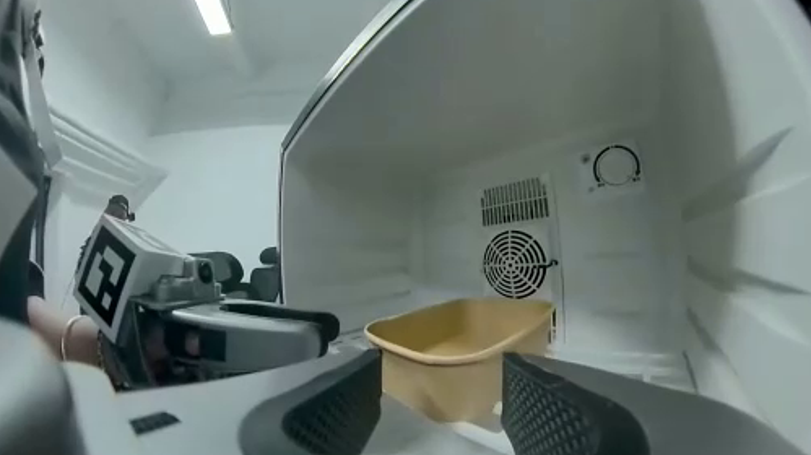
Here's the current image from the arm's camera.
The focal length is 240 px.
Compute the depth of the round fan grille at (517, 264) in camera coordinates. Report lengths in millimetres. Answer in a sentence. From where the picture was taken, the round fan grille at (517, 264) is about 275 mm away.
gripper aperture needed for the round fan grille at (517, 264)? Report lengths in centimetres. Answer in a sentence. Measured across, the round fan grille at (517, 264) comes to 8.0 cm.
